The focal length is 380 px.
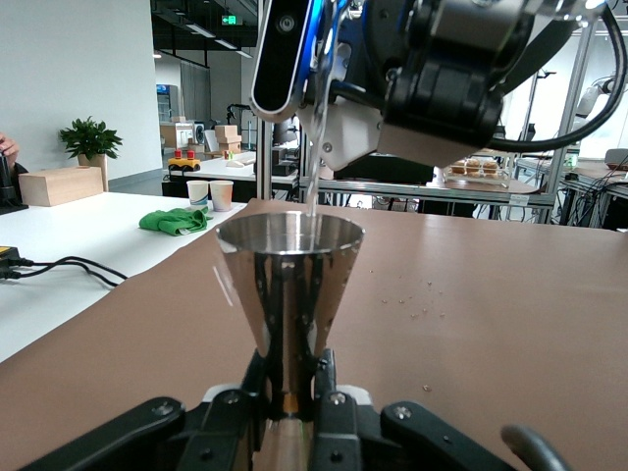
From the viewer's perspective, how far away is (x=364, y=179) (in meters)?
1.852

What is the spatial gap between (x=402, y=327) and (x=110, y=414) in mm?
373

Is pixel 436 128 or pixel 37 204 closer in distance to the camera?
pixel 436 128

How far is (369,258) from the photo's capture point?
0.811 meters

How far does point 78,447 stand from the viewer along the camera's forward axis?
0.094m

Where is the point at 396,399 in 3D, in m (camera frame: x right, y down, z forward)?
(0.085, 0.170, 0.401)

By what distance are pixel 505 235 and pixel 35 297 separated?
1.071 meters

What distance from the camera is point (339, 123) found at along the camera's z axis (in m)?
0.243

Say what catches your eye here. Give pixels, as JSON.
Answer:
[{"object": "thin clear stream", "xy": [314, 187]}]

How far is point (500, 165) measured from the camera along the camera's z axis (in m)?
1.973

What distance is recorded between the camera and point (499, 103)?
169 mm

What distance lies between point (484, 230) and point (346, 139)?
37.62 inches

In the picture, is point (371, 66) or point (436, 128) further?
point (371, 66)

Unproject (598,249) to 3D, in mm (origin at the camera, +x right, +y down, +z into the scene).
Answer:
(713, 25, 956)

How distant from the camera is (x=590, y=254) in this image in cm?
90.9

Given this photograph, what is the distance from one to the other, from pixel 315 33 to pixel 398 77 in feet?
0.189

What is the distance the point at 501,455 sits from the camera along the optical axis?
0.337 m

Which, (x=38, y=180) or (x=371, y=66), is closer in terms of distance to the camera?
(x=371, y=66)
